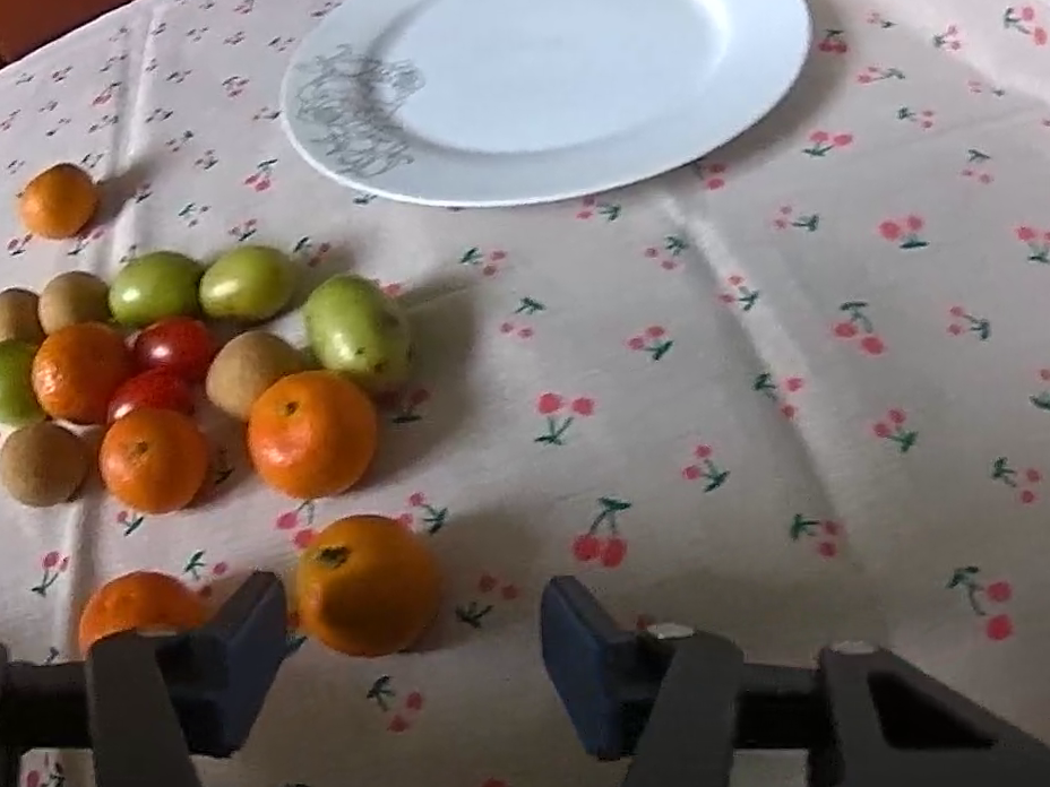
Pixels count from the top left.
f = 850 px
Prompt: If the two objects were actually the same size, which would look smaller in the image, the red tomato @ [179, 346] or the fruit @ [367, 576]?
Response: The red tomato

Prompt: For which would a laser rangefinder at the camera measure a longer light flight time: the red tomato @ [179, 346] or the fruit @ [367, 576]?
Response: The red tomato

Prompt: When a scanner sweeps this picture from top to bottom, does it reach the fruit @ [367, 576] earlier than the red tomato @ [179, 346]?
Response: No

Prompt: Which vertical rule-of-thirds line is the orange @ [310, 433] nearer to: left or right?
Response: Left

Prompt: If the picture were reflected across its vertical centre line, is the fruit @ [367, 576] then to the left or right of the red tomato @ [179, 346]?
Response: Left

